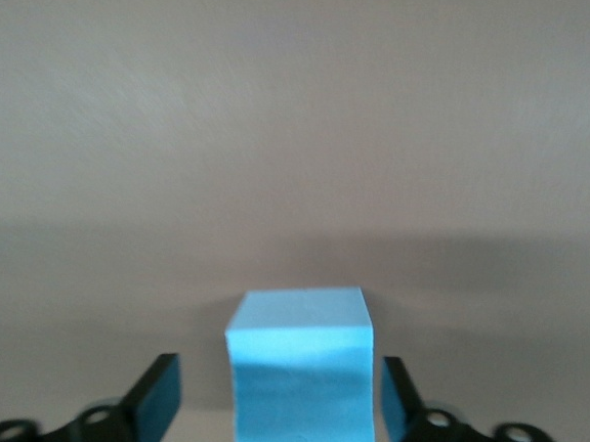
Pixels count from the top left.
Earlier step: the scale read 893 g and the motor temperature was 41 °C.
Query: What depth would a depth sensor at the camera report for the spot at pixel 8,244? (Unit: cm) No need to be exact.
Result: Close to 23 centimetres.
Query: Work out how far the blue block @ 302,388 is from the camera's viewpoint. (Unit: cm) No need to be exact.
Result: I'd estimate 15 centimetres.
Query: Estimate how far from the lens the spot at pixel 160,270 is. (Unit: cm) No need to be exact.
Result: Somewhere near 22 centimetres.
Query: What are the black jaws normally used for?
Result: They are used to grip and hold objects.
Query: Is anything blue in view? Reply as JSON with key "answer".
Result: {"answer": "yes"}
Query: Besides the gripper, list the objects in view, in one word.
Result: Block
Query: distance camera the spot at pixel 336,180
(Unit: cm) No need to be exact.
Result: 21 centimetres or so.
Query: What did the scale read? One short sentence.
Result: The scale read 893 g.
